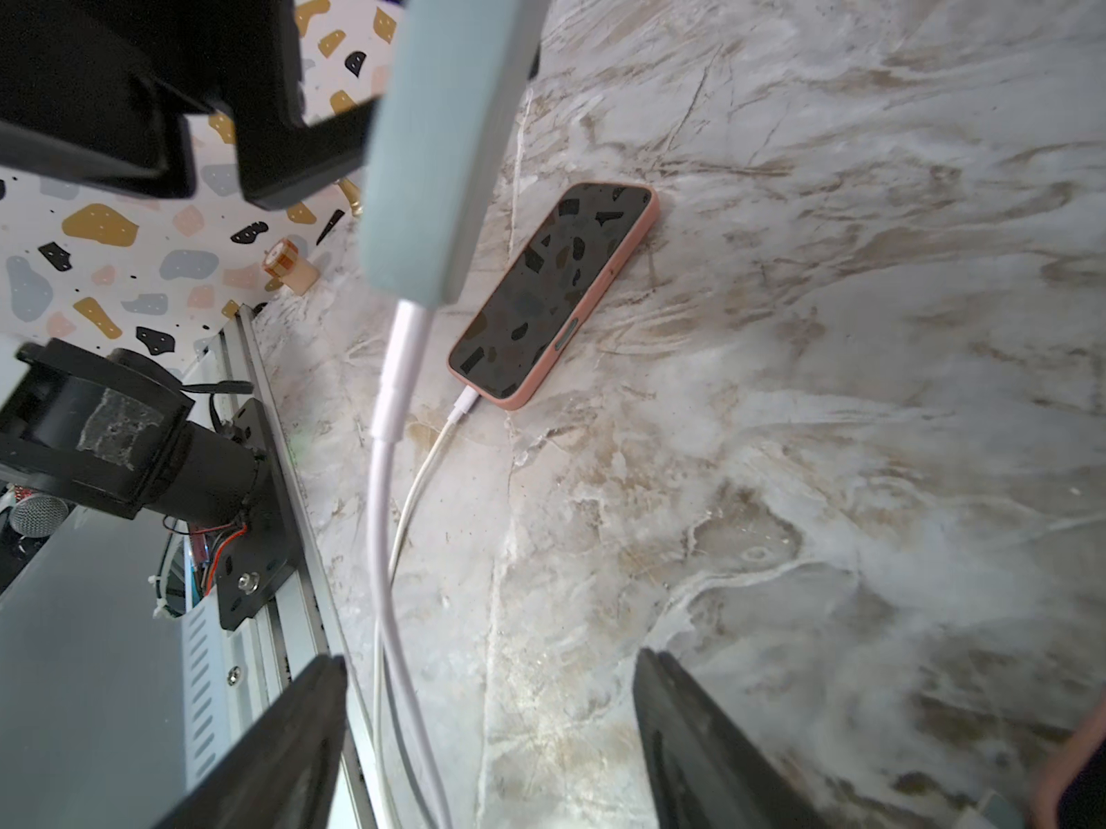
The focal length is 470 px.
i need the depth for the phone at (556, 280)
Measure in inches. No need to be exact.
About 11 inches from the camera.
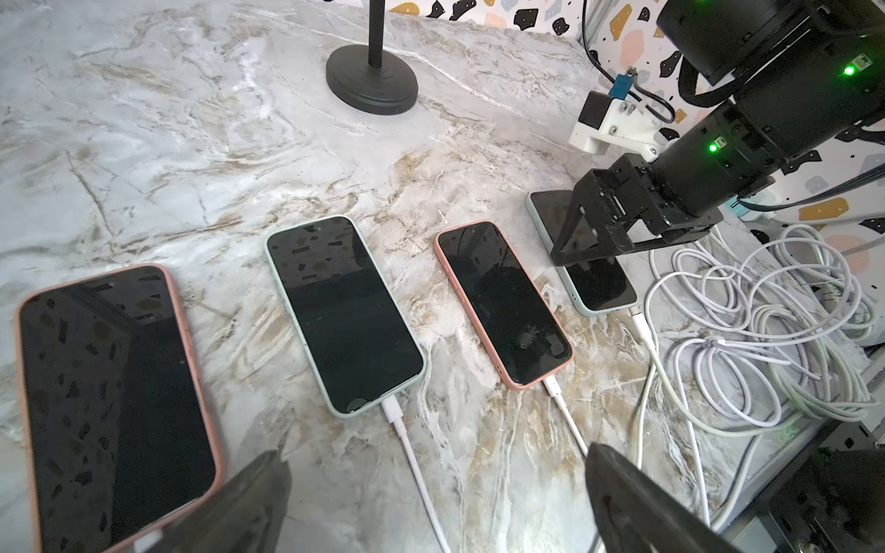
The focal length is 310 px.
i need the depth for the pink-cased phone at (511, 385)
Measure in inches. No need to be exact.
About 9 inches from the camera.
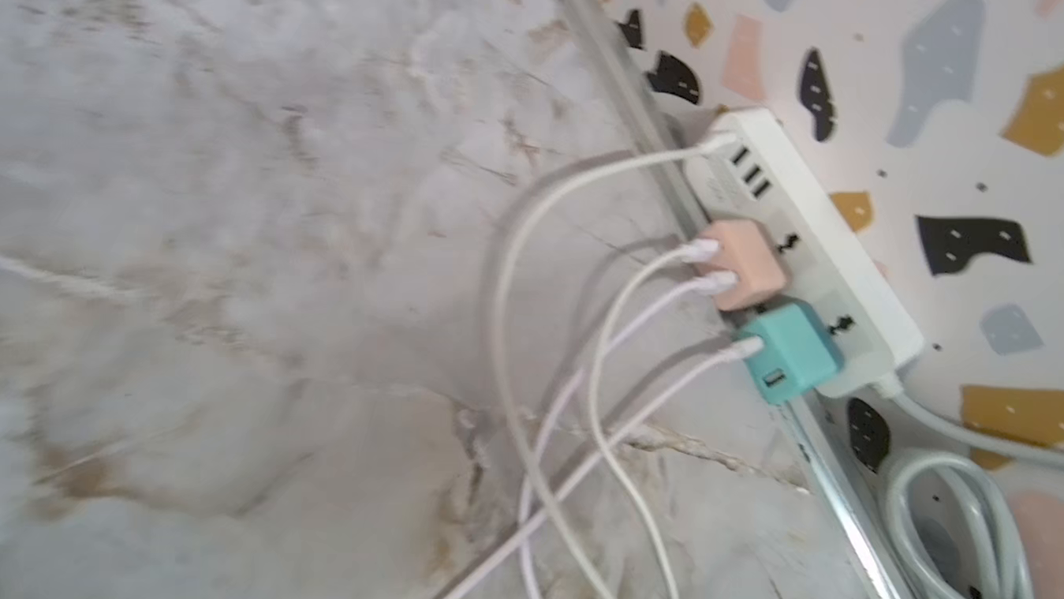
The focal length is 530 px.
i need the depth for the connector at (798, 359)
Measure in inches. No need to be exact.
About 10 inches from the camera.
